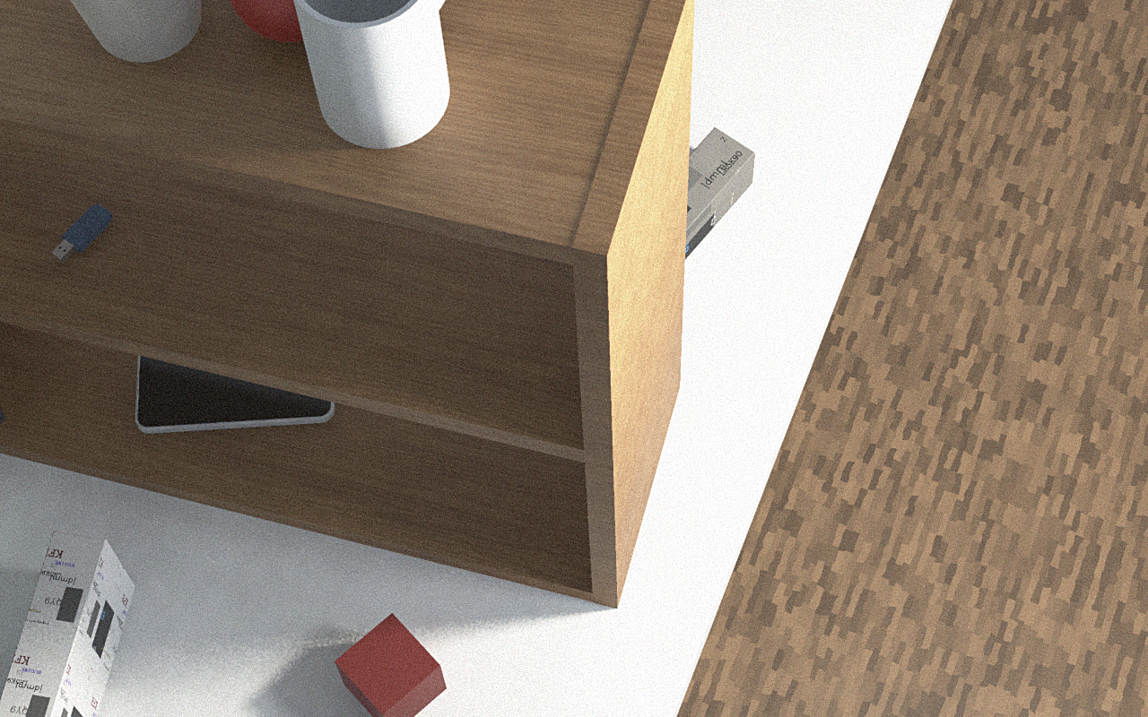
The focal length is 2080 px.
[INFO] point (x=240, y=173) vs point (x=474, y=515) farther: point (x=474, y=515)
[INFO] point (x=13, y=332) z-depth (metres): 1.54
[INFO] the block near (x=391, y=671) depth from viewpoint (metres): 1.38
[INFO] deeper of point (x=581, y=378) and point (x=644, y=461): point (x=644, y=461)
